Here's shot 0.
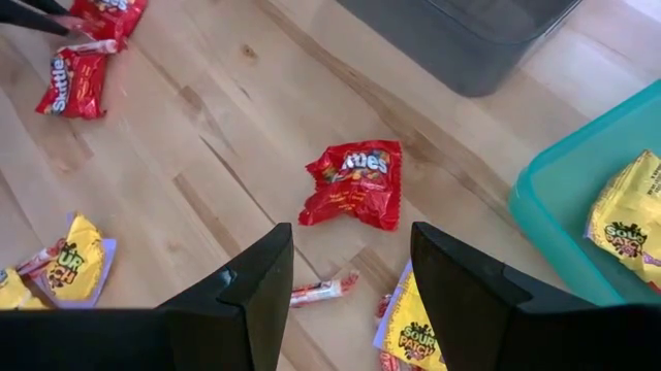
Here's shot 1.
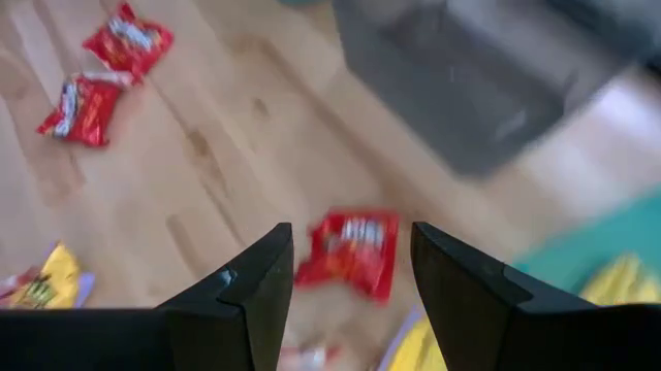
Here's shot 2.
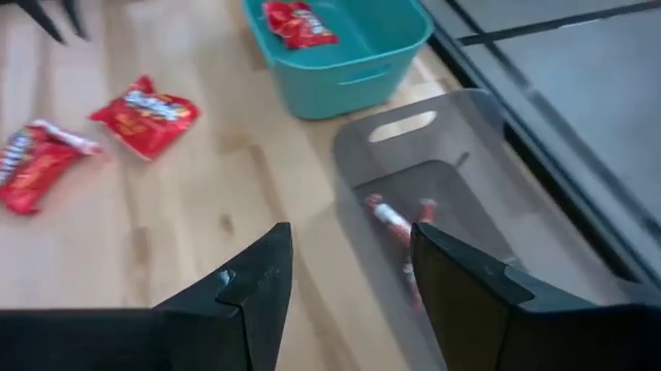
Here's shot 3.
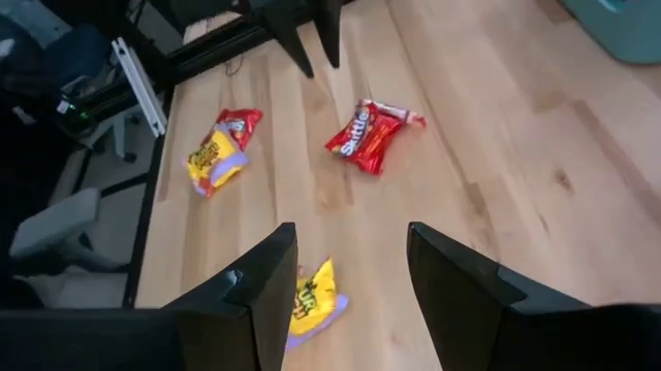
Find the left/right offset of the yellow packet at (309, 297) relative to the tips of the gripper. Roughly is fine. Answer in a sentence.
The arm's lateral step to align the jaws with the yellow packet at (309, 297) is 26 millimetres left.
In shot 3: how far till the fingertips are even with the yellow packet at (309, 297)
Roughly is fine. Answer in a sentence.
The fingertips would draw even with the yellow packet at (309, 297) after a forward move of 129 millimetres.
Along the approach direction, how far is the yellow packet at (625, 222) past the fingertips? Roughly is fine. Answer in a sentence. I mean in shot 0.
Along where the gripper points, the separation between its tips and the yellow packet at (625, 222) is 86 millimetres.
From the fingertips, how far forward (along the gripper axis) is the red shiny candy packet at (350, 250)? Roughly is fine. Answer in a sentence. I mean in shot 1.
Projected onto the approach axis, the distance from the fingertips to the red shiny candy packet at (350, 250) comes to 111 millimetres.
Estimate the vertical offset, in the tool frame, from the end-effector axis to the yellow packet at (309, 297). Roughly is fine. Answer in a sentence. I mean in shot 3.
In the tool frame, the yellow packet at (309, 297)'s up/down displacement from the approach line is 127 millimetres down.
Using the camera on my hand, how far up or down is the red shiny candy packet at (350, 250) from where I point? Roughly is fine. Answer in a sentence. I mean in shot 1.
To bring the jaws onto the red shiny candy packet at (350, 250) vertically in the wrist view, the gripper should travel 72 millimetres down.
